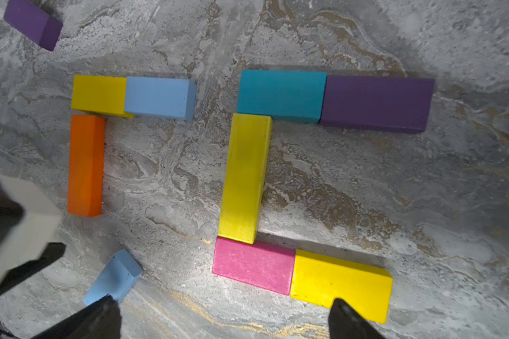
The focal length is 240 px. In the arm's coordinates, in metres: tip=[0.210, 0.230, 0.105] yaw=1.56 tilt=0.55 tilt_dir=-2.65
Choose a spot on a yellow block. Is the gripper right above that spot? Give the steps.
Yellow block: at (250, 128)
Where the gripper would land: (261, 255)
Gap right in the image ≈ -0.008 m
Gap up in the image ≈ 0.088 m
Image right, in the arm's axes = (cos(yaw), sin(yaw)) = (cos(1.56), sin(1.56)) = (0.011, 1.000)
Image up, in the arm's axes = (-sin(yaw), cos(yaw)) = (-1.000, 0.011)
Move = gap right * image right + gap up * image up = -0.008 * (0.011, 1.000) + 0.088 * (-1.000, 0.011) = (-0.088, -0.007) m
Goal = tip + move = (0.210, 0.230) + (-0.088, -0.007) = (0.122, 0.223) m
Length of the move = sqrt((-0.088)^2 + (-0.007)^2) = 0.088 m
Lined up (within 0.02 m)? 0.088 >= 0.02, so no
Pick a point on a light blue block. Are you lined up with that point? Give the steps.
Light blue block: at (117, 278)
Where the gripper would land: (261, 255)
Gap right in the image ≈ -0.130 m
Gap up in the image ≈ -0.031 m
Image right, in the arm's axes = (cos(yaw), sin(yaw)) = (cos(1.56), sin(1.56)) = (0.011, 1.000)
Image up, in the arm's axes = (-sin(yaw), cos(yaw)) = (-1.000, 0.011)
Move = gap right * image right + gap up * image up = -0.130 * (0.011, 1.000) + (-0.031) * (-1.000, 0.011) = (0.030, -0.130) m
Goal = tip + move = (0.210, 0.230) + (0.030, -0.130) = (0.240, 0.100) m
Length of the move = sqrt(0.030^2 + (-0.130)^2) = 0.133 m
Lined up (within 0.02 m)? 0.133 >= 0.02, so no
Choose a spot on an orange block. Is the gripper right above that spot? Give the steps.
Orange block: at (87, 132)
Where the gripper would land: (261, 255)
Gap right in the image ≈ -0.164 m
Gap up in the image ≈ 0.093 m
Image right, in the arm's axes = (cos(yaw), sin(yaw)) = (cos(1.56), sin(1.56)) = (0.011, 1.000)
Image up, in the arm's axes = (-sin(yaw), cos(yaw)) = (-1.000, 0.011)
Move = gap right * image right + gap up * image up = -0.164 * (0.011, 1.000) + 0.093 * (-1.000, 0.011) = (-0.095, -0.163) m
Goal = tip + move = (0.210, 0.230) + (-0.095, -0.163) = (0.115, 0.067) m
Length of the move = sqrt((-0.095)^2 + (-0.163)^2) = 0.189 m
Lined up (within 0.02 m)? 0.189 >= 0.02, so no
